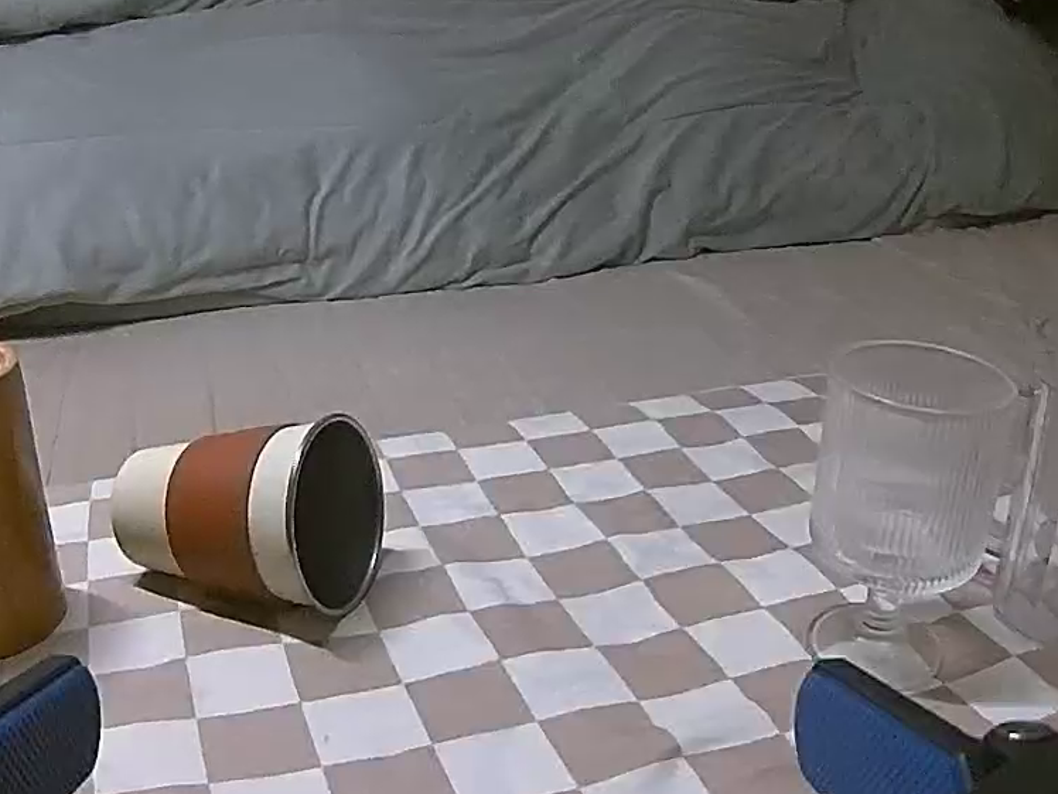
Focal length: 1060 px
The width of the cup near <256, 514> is 7.0 centimetres.
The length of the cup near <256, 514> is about 12.0 centimetres.
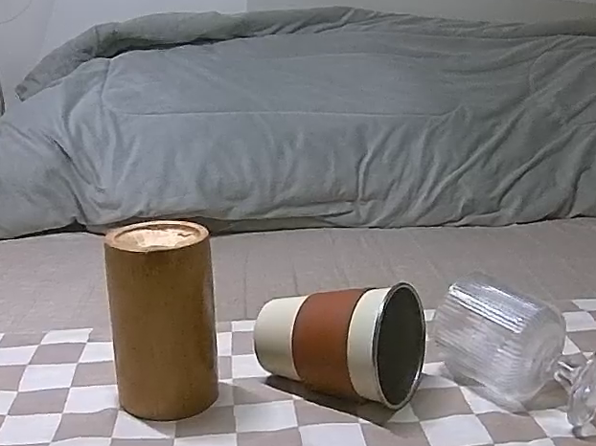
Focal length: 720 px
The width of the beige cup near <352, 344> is 7.1 centimetres.
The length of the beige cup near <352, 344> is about 11.8 centimetres.
